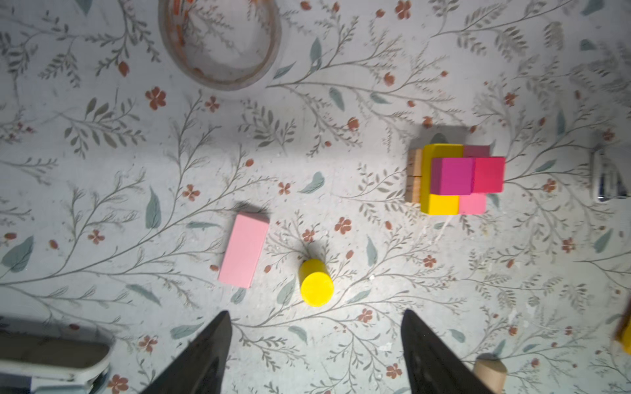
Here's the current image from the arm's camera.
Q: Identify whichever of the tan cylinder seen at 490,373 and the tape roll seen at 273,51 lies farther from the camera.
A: The tan cylinder
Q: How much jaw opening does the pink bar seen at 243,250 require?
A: 0.030 metres
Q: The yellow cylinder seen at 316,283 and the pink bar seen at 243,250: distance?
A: 0.070 metres
